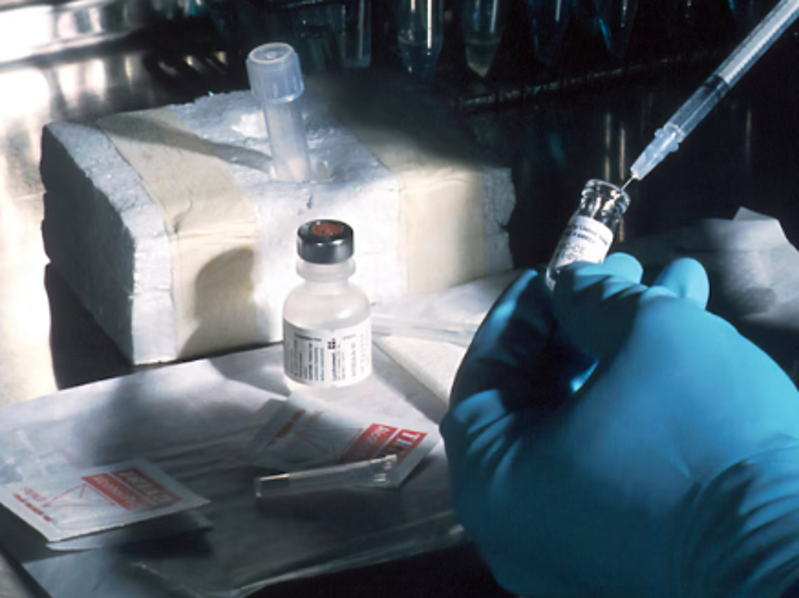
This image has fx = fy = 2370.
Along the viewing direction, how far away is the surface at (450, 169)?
81 centimetres

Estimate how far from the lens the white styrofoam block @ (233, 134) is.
83 centimetres

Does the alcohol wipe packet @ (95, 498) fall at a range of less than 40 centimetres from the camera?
nope

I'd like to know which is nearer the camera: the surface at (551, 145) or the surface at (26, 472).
the surface at (26, 472)

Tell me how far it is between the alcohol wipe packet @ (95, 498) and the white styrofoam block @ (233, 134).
17 centimetres

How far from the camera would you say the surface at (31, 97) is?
92 centimetres

